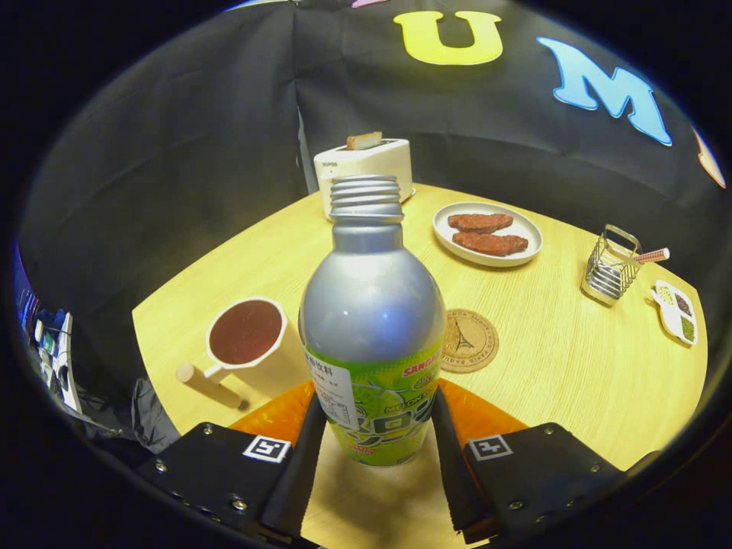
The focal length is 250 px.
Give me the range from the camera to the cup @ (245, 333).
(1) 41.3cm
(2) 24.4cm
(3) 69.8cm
2
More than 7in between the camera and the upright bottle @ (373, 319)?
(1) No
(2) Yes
1
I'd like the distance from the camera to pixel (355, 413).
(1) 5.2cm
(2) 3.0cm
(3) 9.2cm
3
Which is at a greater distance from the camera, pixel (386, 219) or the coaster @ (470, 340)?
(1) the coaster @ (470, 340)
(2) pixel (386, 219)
1
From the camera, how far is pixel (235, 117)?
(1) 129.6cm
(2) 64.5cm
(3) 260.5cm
2
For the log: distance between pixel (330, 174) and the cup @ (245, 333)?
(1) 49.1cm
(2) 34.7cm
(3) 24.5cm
2
